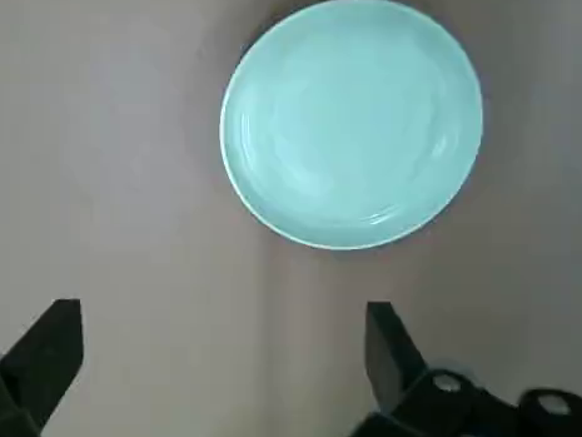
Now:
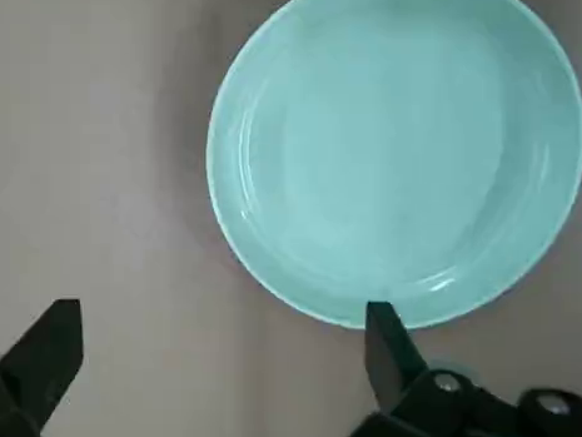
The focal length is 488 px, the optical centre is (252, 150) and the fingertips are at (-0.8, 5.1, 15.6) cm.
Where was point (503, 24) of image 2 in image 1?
[427, 39]
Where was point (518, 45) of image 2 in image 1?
[437, 53]
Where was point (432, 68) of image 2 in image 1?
[379, 69]
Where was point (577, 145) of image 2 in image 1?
[478, 121]
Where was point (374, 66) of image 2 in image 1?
[339, 68]
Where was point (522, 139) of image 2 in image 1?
[441, 116]
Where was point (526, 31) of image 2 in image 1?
[441, 44]
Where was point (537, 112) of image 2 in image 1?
[450, 99]
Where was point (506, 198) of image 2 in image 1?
[431, 156]
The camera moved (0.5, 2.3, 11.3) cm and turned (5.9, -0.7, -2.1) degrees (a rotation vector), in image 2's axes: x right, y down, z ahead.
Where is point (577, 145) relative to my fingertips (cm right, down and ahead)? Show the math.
Match in image 1: (478, 121)
Lens distortion: small
Without the rotation = (478, 121) rotated by (-5.9, 0.7, 2.1) degrees = (485, 180)
Disparity in x = 485 - 577 = -92 px
Pixels from centre = 485 - 252 = 233 px
Depth = (focal length · move right - pixels from centre · move ahead) / disparity = (488 · 0.5 - 233 · 11.3) / (-92) = (244 - 2632.9) / (-92) = -2388.9 / (-92) = 26.0 cm
Right of the camera ≈ 17.6 cm
Down from the camera ≈ -0.3 cm
From the fingertips = (right, down, depth) - fingertips = (17.6, -0.3, 26.0) - (-0.8, 5.1, 15.6) = (18.4, -5.4, 10.4) cm
Is that point where the fingertips would close? no
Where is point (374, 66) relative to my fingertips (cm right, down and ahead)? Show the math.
Match in image 1: (339, 68)
Lens distortion: small
Without the rotation = (339, 68) rotated by (-5.9, 0.7, 2.1) degrees = (346, 122)
Disparity in y = 122 - 66 = 56 px
Pixels from centre = 122 - 150 = -28 px
Depth = (focal length · move down - pixels from centre · move ahead) / disparity = (488 · 2.3 - (-28) · 11.3) / 56 = (1122.4 - (-316.4)) / 56 = 1438.8 / 56 = 25.7 cm
Right of the camera = (x - centre x) · depth / focal length = (374 - 252) · 25.7 / 488 = 6.4 cm
Down from the camera = (y - centre y) · depth / focal length = (66 - 150) · 25.7 / 488 = -4.4 cm
From the fingertips = (right, down, depth) - fingertips = (6.4, -4.4, 25.7) - (-0.8, 5.1, 15.6) = (7.2, -9.5, 10.1) cm
Is that point where the fingertips would close? no
